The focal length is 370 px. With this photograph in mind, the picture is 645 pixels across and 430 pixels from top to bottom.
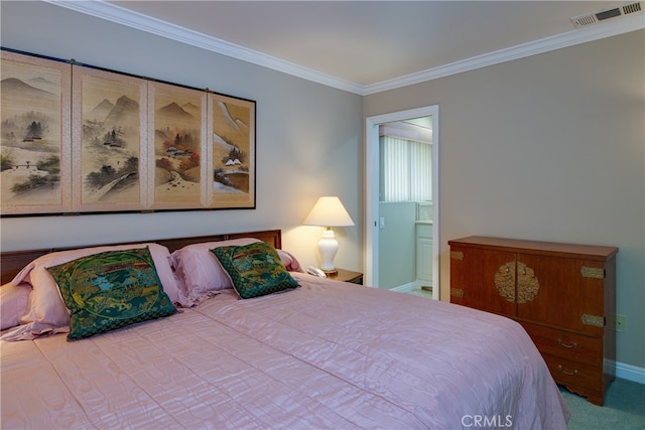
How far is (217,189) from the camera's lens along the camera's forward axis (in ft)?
9.63

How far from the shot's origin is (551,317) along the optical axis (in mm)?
2559

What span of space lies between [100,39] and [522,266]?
322 cm

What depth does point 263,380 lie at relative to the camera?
1.26 metres

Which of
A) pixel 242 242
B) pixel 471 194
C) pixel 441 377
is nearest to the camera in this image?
pixel 441 377

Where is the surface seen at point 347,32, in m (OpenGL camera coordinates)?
(0.18, 1.36, -2.77)

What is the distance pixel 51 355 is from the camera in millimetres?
1473

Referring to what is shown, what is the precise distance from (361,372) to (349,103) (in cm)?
328

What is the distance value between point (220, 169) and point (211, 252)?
788mm

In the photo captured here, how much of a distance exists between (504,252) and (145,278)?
7.91 feet

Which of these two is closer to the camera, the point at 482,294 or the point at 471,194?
the point at 482,294

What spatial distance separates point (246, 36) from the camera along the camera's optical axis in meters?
2.84

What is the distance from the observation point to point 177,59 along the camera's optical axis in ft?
8.89

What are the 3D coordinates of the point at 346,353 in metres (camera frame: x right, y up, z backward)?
(0.09, -0.54, -1.45)

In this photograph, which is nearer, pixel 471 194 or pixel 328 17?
pixel 328 17

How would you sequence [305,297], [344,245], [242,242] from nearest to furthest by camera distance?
[305,297] < [242,242] < [344,245]

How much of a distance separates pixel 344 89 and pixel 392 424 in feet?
11.5

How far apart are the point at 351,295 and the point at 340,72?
2.33 meters

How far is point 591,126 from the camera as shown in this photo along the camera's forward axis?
9.06 feet

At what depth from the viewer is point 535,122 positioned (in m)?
3.03

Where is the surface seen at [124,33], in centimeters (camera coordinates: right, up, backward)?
(-131, 120, -245)

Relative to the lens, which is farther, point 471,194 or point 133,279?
point 471,194

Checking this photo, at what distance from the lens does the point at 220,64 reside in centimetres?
295
